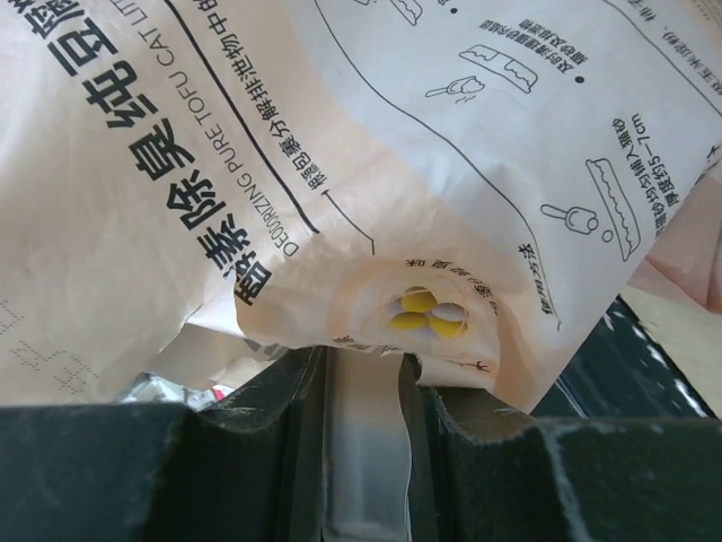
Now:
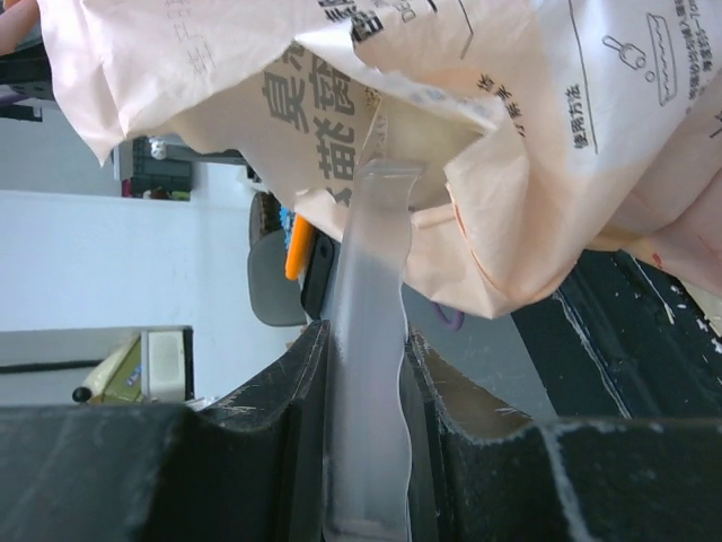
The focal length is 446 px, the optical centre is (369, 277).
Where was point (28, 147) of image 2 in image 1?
out of view
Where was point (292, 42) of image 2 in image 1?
moved
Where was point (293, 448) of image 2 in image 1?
on the gripper
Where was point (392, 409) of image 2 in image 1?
moved
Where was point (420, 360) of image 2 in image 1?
on the gripper
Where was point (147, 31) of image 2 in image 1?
out of view
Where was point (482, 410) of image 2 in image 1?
on the gripper
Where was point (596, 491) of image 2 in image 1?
on the gripper
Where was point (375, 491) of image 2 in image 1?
moved
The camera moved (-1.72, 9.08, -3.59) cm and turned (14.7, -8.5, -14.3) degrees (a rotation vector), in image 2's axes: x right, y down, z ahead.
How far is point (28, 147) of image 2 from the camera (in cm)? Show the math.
Match in image 1: out of view, so can't triangulate
Estimated depth ≈ 267.2 cm
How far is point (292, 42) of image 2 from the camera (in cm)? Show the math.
Match in image 1: it moved, so can't triangulate
Estimated depth ≈ 12.0 cm
